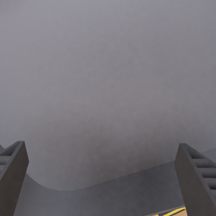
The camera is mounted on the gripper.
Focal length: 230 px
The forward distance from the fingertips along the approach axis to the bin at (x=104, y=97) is 83 mm.
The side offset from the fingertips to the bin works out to 1 mm right.
